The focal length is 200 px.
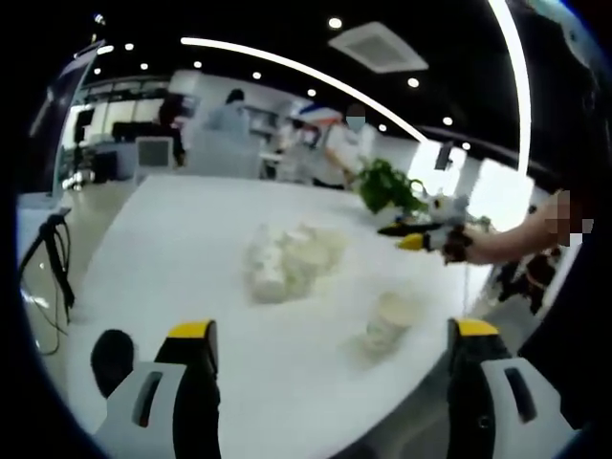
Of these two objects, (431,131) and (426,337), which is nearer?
(426,337)

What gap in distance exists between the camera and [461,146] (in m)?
4.479

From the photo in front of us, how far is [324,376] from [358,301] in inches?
7.46

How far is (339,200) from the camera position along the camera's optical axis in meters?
1.247

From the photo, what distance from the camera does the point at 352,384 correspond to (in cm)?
21.3

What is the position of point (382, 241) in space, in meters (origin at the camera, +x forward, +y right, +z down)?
(0.769, 0.218, 0.026)

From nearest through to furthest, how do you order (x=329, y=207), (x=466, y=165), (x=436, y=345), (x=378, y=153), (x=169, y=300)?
(x=169, y=300) < (x=436, y=345) < (x=329, y=207) < (x=466, y=165) < (x=378, y=153)

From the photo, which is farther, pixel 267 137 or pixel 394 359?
pixel 267 137

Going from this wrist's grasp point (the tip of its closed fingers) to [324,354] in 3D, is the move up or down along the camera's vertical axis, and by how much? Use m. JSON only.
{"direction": "down", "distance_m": 0.119}

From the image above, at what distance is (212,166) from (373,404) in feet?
4.004

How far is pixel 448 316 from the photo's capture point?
1.327 feet

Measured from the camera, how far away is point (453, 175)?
4.751 metres

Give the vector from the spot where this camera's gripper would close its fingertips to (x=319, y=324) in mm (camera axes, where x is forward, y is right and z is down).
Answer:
(181, -8, 94)

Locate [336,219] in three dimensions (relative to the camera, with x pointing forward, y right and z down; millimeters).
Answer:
(849, 40, -64)

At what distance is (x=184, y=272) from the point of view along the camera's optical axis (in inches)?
11.88

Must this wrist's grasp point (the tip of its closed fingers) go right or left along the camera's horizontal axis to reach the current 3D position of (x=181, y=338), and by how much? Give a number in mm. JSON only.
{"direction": "left", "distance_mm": 75}

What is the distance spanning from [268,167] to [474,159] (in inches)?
208.32

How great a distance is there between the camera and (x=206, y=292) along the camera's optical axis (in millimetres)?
284

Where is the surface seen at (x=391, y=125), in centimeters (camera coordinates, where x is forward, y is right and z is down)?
(557.7, 206.4, -346.3)

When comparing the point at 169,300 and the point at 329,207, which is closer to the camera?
the point at 169,300

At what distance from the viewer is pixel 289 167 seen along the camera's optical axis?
2.745 meters

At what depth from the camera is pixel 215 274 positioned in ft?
1.087

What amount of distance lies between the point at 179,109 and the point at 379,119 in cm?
547.2

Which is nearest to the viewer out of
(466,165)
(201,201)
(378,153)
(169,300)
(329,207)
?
(169,300)

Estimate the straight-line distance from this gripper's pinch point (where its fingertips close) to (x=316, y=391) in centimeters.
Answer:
15.6

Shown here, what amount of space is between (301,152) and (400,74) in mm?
2455

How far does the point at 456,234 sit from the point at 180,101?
10.391ft
